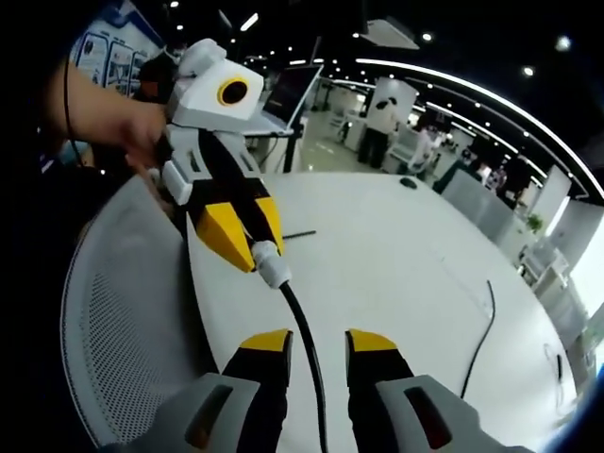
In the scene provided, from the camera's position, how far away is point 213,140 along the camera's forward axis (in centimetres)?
14.9

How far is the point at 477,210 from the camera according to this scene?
827mm

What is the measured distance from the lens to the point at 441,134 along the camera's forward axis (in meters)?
2.669

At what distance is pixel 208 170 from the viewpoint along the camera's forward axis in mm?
127

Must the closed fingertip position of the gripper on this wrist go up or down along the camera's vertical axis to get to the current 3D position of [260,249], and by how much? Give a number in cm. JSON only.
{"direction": "up", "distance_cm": 5.2}

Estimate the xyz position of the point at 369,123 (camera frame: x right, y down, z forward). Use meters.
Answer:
(1.092, -2.093, 3.207)

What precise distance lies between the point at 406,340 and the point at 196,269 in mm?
388

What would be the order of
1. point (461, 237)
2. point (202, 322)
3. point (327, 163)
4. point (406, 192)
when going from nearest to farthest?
point (202, 322)
point (461, 237)
point (406, 192)
point (327, 163)

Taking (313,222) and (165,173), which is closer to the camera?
(165,173)

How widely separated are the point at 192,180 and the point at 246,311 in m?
0.225

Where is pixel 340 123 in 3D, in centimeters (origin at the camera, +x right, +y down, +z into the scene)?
(68.4, -262.4, 413.3)

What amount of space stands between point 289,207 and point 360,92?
18.908ft

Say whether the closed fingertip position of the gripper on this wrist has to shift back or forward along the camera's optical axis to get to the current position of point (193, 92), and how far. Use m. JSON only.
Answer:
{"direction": "back", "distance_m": 0.022}

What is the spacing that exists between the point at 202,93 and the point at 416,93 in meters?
5.974

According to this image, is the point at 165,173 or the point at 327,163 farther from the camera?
the point at 327,163

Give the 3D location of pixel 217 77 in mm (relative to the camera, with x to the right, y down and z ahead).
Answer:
(-73, -123, 107)

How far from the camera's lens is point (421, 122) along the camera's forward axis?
2.627 m

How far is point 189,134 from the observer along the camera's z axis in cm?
12.6

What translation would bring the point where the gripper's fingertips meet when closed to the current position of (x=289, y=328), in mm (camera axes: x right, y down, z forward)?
(-36, 77, 146)

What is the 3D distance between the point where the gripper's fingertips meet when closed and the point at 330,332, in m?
0.180

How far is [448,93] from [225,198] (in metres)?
6.067

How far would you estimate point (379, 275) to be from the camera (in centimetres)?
39.9

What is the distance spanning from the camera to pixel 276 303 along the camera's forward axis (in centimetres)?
30.0

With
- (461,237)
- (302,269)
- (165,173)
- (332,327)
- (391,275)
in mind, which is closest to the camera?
(165,173)

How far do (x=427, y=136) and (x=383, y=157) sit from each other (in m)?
0.921

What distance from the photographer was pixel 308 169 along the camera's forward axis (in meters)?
2.784

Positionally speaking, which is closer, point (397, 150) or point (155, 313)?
point (155, 313)
